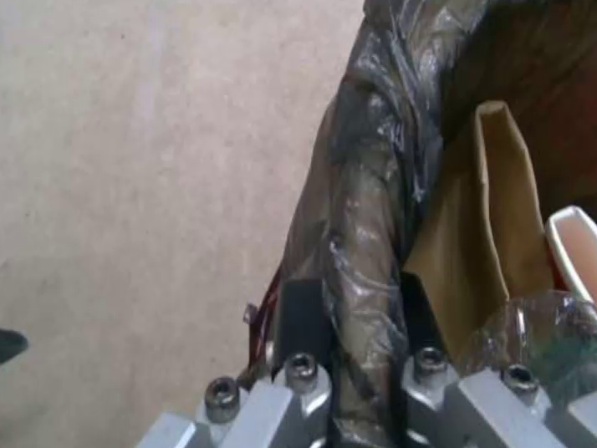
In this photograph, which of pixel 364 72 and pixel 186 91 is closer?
pixel 364 72

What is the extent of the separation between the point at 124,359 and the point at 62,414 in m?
0.08

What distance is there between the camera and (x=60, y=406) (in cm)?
50.0

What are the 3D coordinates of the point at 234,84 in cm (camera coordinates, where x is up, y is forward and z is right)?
(19.4, 77.3, -11.9)

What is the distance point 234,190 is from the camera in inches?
25.61

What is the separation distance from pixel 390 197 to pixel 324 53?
715 mm

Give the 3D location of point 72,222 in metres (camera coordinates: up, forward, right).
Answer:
(0.001, 0.638, -0.352)

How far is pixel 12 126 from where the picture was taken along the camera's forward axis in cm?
75.1

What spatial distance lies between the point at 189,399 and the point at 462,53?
1.453 ft

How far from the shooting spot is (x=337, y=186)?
0.13 meters

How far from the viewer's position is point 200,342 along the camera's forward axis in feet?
1.74

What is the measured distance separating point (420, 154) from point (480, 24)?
0.179 feet

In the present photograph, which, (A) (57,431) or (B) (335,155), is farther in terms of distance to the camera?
(A) (57,431)

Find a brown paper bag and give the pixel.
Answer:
(484, 226)

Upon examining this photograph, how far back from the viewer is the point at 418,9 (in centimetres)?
14.9

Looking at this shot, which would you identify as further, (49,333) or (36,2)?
(36,2)

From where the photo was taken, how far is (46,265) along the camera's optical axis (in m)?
0.60

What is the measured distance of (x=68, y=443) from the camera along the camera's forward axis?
0.48 meters
